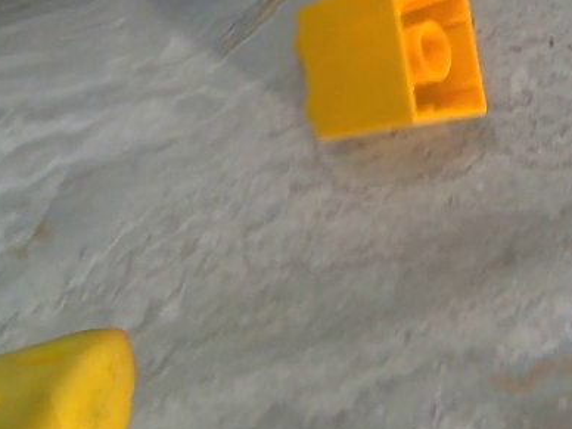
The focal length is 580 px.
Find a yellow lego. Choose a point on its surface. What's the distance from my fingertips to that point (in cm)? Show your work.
Where the fingertips would meet: at (361, 360), depth ≈ 9.3 cm
Yellow lego: at (386, 49), depth ≈ 11.9 cm
Ahead = object depth - fingertip depth = 11.9 - 9.3 = 2.6 cm
Right of the fingertips ≈ 0.6 cm
Down from the fingertips ≈ -5.4 cm
Straight-line distance = √(ahead² + right² + down²) = √(2.6² + 0.6² + (-5.4)²) = 6.0 cm
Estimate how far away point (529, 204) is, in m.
0.150
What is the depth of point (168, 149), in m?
0.148
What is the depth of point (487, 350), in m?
0.148
